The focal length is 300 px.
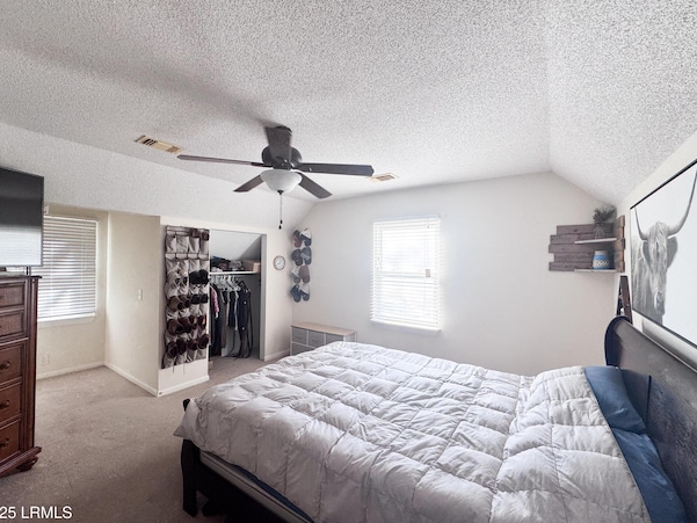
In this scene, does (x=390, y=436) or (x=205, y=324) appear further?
(x=205, y=324)

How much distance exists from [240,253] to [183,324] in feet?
5.53

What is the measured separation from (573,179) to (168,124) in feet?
10.7

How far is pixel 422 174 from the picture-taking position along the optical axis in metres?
3.13

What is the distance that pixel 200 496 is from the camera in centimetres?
194

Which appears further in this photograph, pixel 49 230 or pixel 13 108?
pixel 49 230

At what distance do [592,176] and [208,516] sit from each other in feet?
11.7

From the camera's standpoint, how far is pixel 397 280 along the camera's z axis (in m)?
3.92

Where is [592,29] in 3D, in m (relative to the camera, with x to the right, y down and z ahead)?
(0.84, -0.80, 1.07)

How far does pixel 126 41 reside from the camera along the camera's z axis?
3.96 feet

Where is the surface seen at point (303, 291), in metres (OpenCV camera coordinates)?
(-0.72, 0.47, 4.73)

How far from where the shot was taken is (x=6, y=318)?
1979 millimetres

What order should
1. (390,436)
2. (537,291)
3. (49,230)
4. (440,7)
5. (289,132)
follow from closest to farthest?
(440,7)
(390,436)
(289,132)
(537,291)
(49,230)

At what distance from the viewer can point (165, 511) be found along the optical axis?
1.80 metres

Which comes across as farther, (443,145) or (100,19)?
(443,145)

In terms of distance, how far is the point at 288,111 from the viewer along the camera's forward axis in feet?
5.95

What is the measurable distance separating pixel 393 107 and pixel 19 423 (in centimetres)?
331

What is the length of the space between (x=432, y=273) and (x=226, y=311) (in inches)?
114

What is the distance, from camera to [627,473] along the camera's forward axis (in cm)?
107

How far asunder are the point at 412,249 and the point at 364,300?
97cm

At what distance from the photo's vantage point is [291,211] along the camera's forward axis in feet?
14.7

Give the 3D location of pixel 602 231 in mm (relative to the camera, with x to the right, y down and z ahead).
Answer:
(2183, -260, 2676)

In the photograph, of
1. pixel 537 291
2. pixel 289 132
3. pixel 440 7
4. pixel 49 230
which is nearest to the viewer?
pixel 440 7
